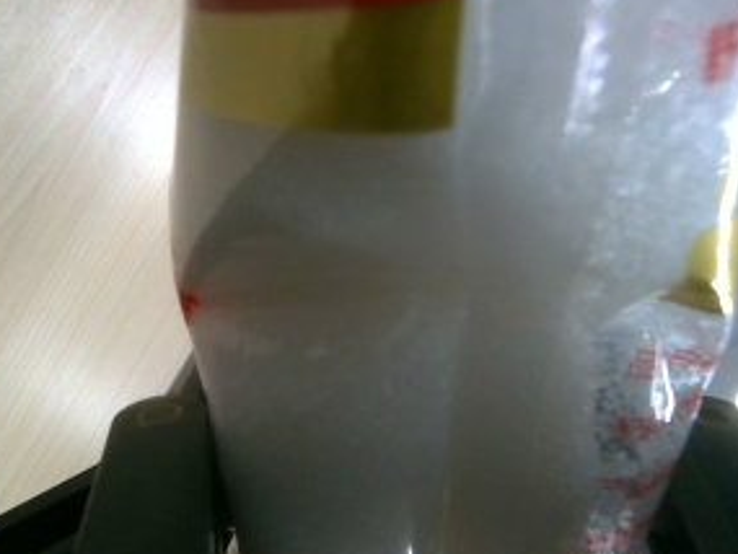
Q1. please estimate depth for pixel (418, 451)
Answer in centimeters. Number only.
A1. 6.3

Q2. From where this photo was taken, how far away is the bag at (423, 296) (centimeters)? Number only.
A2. 6.2

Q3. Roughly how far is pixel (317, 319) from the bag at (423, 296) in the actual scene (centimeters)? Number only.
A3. 1.2

